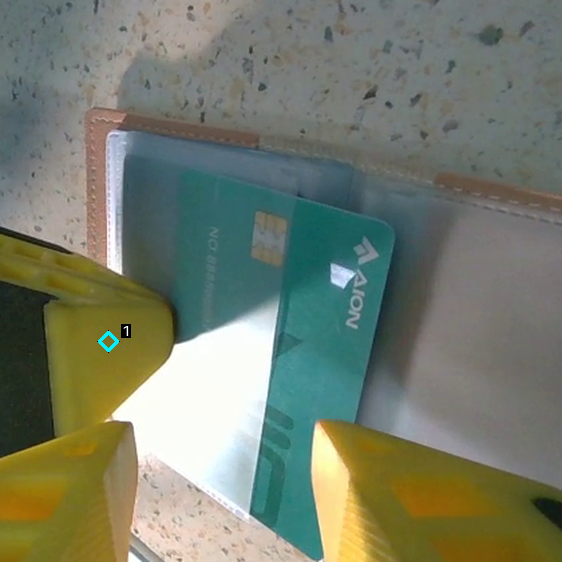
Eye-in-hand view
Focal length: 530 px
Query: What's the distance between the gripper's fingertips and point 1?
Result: 0.036 m
